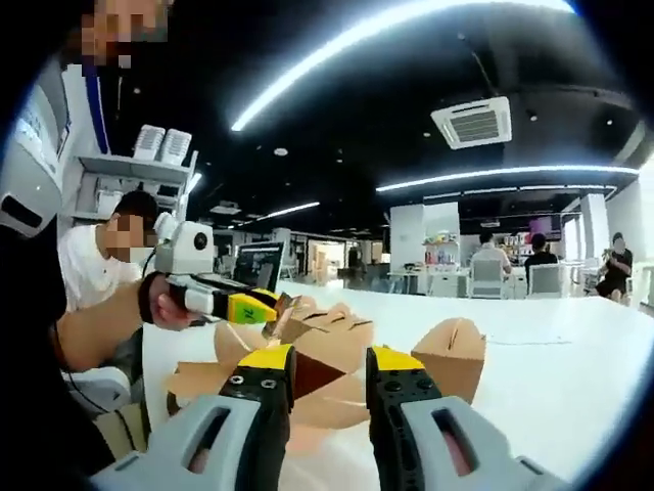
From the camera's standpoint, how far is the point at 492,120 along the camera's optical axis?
1507 mm

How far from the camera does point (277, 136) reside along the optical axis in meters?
2.739

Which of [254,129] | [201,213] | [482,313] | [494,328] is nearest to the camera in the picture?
[494,328]

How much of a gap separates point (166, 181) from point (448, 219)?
4.531 metres

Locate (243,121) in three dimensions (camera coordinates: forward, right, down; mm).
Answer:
(2152, -1058, -1526)

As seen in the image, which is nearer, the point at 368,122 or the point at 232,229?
the point at 368,122

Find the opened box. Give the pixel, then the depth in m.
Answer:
(337, 358), 0.217 m

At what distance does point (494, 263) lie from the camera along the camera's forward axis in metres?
2.062

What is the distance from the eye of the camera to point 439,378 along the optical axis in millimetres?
201

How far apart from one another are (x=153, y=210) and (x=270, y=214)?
4832mm

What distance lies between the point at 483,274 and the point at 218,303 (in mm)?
2825

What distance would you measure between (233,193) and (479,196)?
5834 millimetres

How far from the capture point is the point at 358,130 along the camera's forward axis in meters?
2.546

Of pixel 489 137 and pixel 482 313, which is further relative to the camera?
pixel 489 137

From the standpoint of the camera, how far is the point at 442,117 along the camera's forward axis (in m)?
1.742

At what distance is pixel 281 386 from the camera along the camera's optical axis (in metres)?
0.067

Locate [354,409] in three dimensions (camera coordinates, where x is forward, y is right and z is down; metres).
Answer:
(0.113, 0.016, 0.109)

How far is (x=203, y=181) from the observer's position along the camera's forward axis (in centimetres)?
404.0
